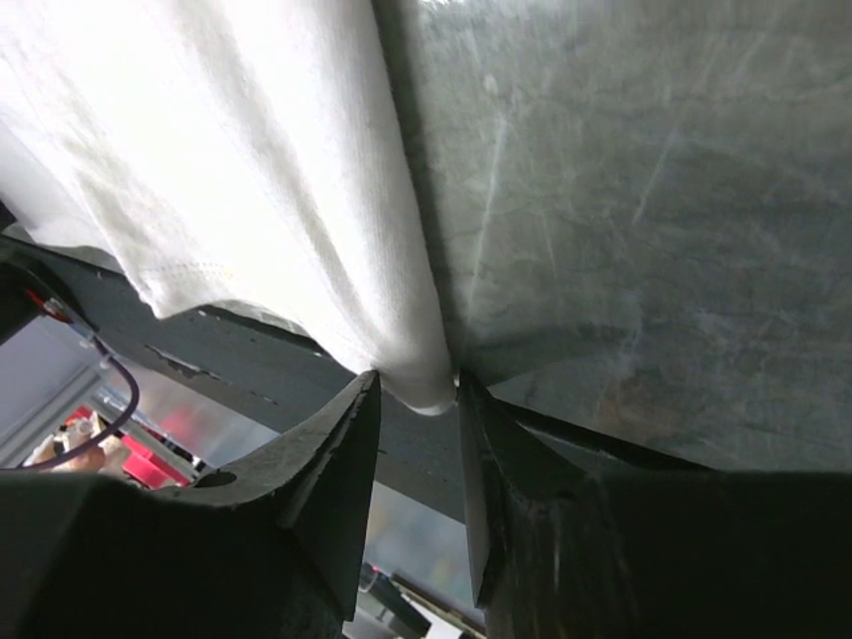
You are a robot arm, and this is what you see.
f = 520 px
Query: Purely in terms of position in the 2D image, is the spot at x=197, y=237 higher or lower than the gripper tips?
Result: higher
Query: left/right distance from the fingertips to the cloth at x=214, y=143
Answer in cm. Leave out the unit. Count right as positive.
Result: -4.3
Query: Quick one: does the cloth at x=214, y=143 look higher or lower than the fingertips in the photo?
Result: higher
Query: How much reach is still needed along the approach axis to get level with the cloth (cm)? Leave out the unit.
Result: 2.0
